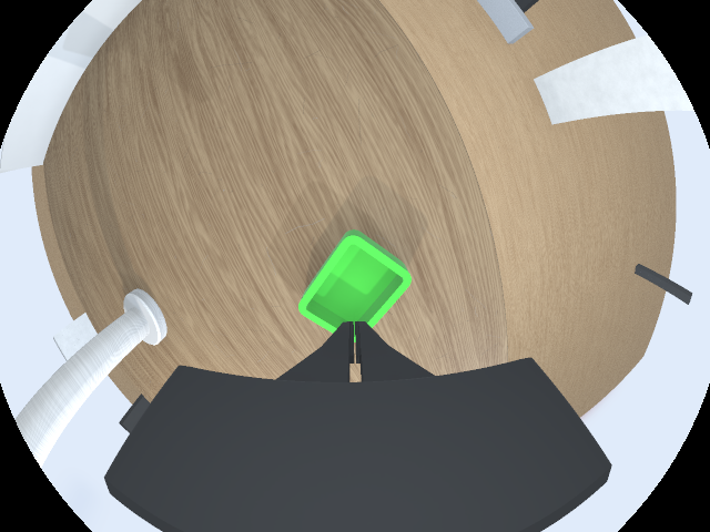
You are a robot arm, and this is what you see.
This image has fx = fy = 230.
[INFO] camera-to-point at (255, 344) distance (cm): 25.8
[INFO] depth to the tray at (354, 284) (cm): 22.5
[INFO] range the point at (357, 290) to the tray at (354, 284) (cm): 0.8
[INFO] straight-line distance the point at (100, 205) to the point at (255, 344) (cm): 34.2
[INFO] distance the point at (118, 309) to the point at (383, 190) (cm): 47.9
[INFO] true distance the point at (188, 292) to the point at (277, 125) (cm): 22.0
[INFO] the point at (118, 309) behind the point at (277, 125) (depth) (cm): 8.0
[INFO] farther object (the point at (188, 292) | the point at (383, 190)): point at (188, 292)
